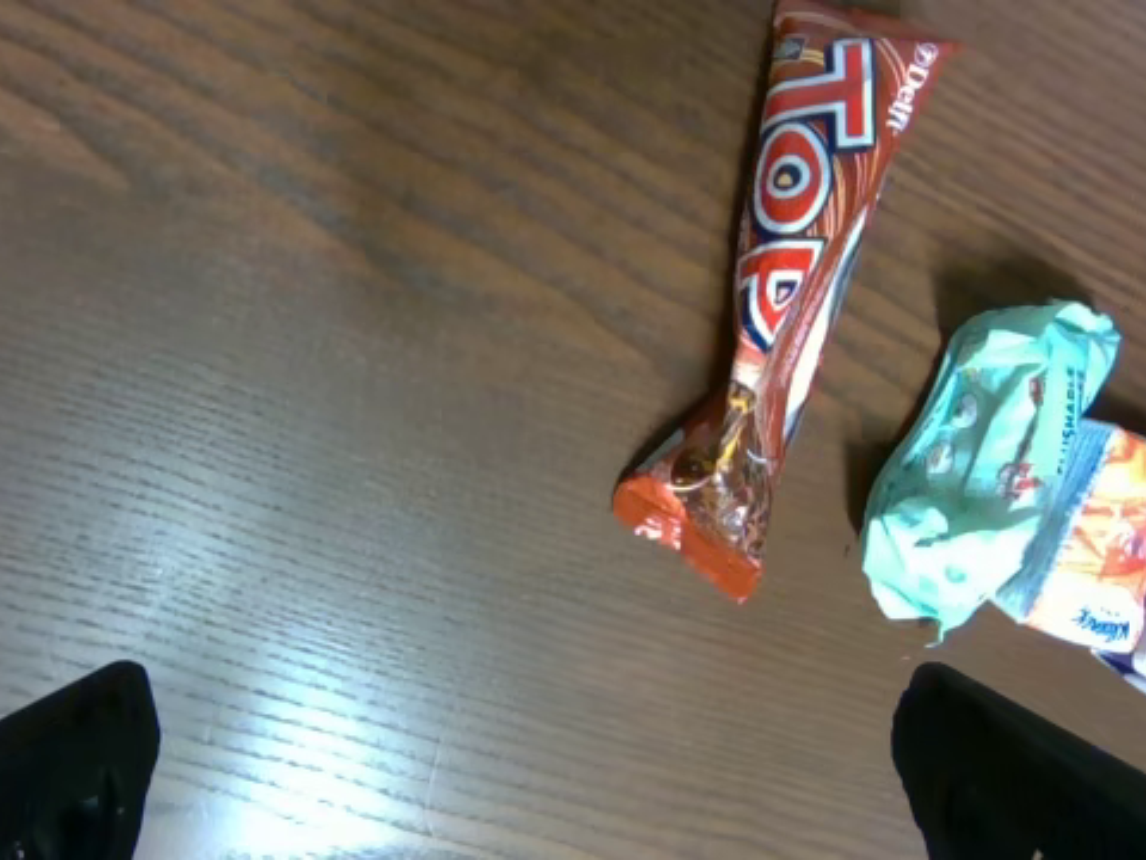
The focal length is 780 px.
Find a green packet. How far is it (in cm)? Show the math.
Position in the image: (965, 486)
Edges: (901, 617), (1060, 301)
Span in pixels = √((1060 - 901)² + (617 - 301)²) = 354 px
True span ≈ 10.9 cm
Distance from the camera = focal length × true span / span in pixels = 780 × 10.9 / 354 = 24.0 cm
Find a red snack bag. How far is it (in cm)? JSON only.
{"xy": [855, 68], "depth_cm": 20.9}
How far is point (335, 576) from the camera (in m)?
0.241
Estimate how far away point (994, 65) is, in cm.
24.6
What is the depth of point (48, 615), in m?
0.227
